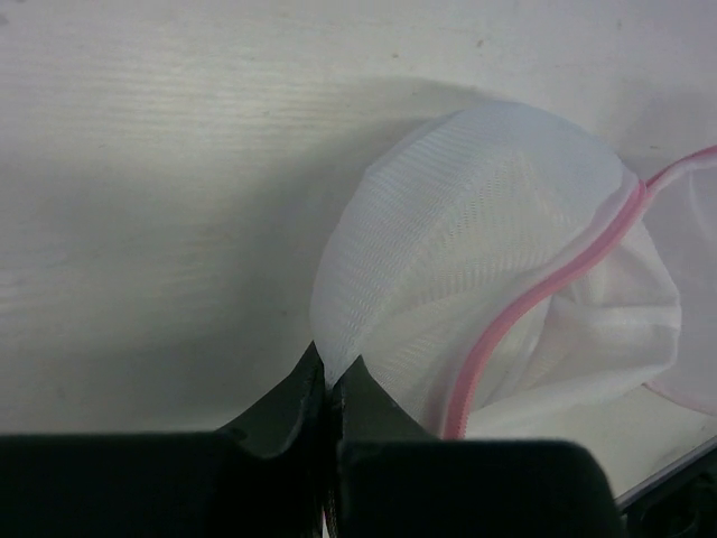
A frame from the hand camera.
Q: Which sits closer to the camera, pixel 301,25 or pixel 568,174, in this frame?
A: pixel 301,25
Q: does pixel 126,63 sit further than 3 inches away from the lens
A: yes
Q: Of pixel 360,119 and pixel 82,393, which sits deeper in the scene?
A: pixel 360,119
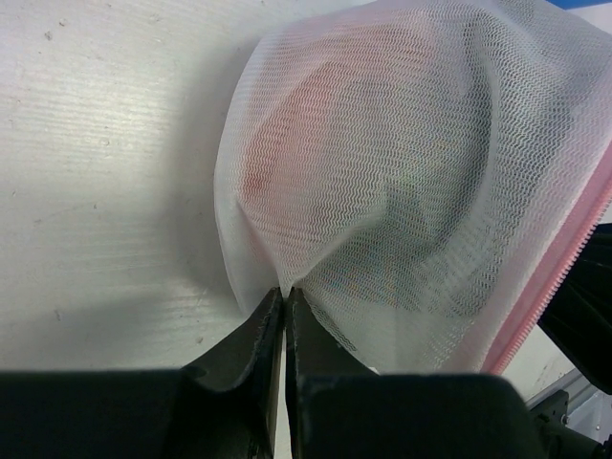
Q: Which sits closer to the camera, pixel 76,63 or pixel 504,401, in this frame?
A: pixel 504,401
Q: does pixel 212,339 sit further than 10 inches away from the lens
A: no
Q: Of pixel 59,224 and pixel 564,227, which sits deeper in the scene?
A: pixel 59,224
